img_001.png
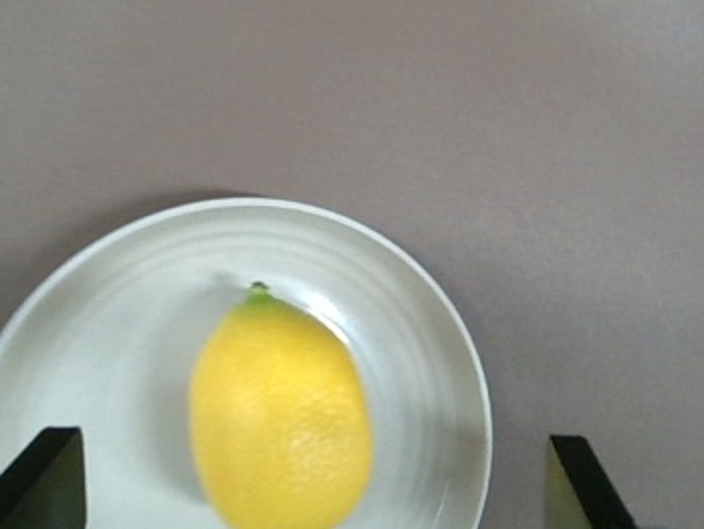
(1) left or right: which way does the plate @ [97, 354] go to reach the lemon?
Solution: right
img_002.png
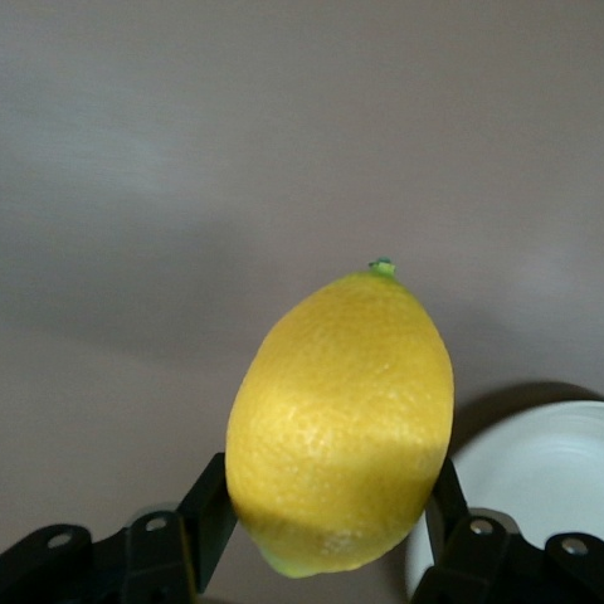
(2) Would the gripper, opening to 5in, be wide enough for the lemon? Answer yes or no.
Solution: yes
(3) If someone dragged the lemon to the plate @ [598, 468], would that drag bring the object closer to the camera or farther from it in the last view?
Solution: farther
